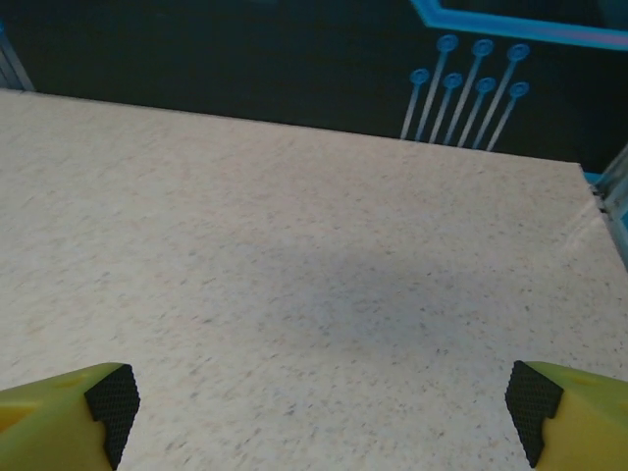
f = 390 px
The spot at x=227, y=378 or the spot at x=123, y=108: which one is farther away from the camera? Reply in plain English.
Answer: Comparing the spot at x=123, y=108 and the spot at x=227, y=378, the more distant object is the spot at x=123, y=108.
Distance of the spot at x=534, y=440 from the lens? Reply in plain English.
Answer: Along the camera's viewing axis, the spot at x=534, y=440 is 8.3 cm out.
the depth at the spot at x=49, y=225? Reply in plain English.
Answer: The scene depth at the spot at x=49, y=225 is 37.8 cm.
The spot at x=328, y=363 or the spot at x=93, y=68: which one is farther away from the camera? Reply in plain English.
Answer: Comparing the spot at x=93, y=68 and the spot at x=328, y=363, the more distant object is the spot at x=93, y=68.
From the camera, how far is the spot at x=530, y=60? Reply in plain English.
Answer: From where the picture was taken, the spot at x=530, y=60 is about 39.8 cm away.
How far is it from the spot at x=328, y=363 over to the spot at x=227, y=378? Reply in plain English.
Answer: The direct distance between the spot at x=328, y=363 and the spot at x=227, y=378 works out to 8.0 cm.
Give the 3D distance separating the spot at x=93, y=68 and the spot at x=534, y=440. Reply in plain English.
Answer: The estimated distance from the spot at x=534, y=440 to the spot at x=93, y=68 is 57.0 cm.
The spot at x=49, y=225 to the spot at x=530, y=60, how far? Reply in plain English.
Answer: As the crow flies, the spot at x=49, y=225 to the spot at x=530, y=60 is 52.0 cm.
